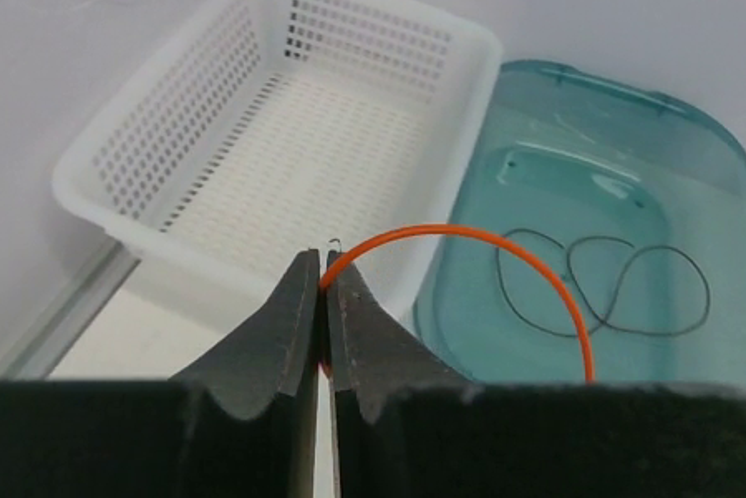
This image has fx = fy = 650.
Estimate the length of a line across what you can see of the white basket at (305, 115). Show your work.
True size ≈ 26.6 cm
Edge pixels: (133, 77), (455, 195)
Apparent size = √((455 − 133)² + (195 − 77)²) = 343 px
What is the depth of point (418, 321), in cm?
43.1
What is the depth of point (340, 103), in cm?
67.0
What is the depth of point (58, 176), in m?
0.439
